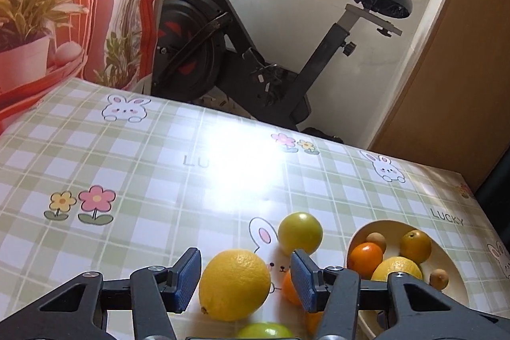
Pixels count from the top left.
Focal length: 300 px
Query: Is the wooden door seen at (470, 55) to the right of the loose lemon seen at (235, 284) or to the left of it, in the image? Answer in JSON.
Result: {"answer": "right"}
Query: To get the plate seen at (454, 274) over to the loose lemon seen at (235, 284), would it have to go right or left in the image? Answer in JSON.
Result: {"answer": "left"}
Query: If the fingers spread to 10 centimeters, is the loose lemon seen at (235, 284) too wide for them? Answer in JSON.
Result: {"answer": false}
Query: Up or down: where is the wooden door seen at (470, 55) in the image relative to the plate seen at (454, 274)? Answer in JSON.
Result: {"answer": "up"}
Query: The plate seen at (454, 274) is the target. Does the wooden door seen at (470, 55) need to go farther from the camera or closer to it to reach it? Answer with one word. Answer in JSON.
Result: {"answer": "closer"}
